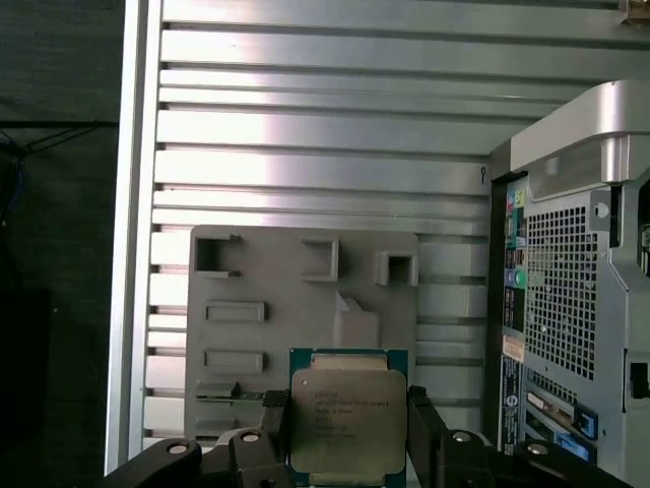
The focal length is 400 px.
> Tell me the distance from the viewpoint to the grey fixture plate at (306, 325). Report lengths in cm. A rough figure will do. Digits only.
38
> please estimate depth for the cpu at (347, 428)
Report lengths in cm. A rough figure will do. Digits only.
15
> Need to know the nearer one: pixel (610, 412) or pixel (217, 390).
pixel (610, 412)
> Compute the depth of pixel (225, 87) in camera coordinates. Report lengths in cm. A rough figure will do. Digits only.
39
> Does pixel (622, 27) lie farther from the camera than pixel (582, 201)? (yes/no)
yes
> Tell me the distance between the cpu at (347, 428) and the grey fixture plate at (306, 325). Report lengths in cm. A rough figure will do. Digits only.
24
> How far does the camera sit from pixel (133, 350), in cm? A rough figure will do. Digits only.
39
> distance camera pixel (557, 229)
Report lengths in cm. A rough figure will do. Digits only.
29
